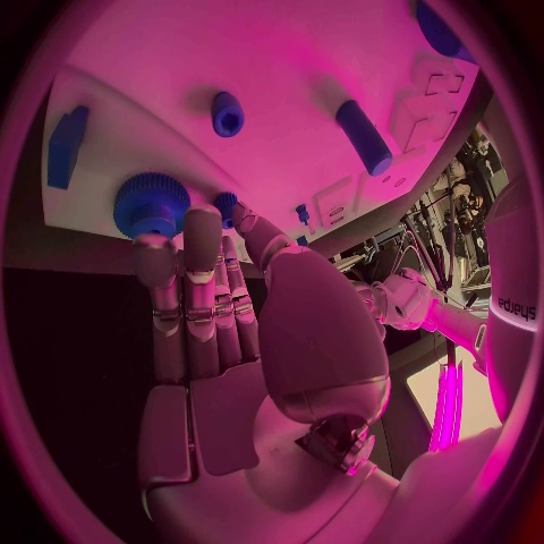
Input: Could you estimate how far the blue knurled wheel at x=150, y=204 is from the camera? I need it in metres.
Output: About 0.077 metres.
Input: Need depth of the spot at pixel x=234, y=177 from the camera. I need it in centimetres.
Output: About 10.4 centimetres.
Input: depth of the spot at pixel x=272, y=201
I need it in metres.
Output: About 0.145 metres.
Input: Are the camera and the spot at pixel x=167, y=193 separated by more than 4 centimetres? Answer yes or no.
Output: Yes.
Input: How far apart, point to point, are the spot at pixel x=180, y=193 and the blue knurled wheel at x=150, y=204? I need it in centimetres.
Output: About 2.2 centimetres.
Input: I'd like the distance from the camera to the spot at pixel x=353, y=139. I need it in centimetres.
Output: About 7.9 centimetres.
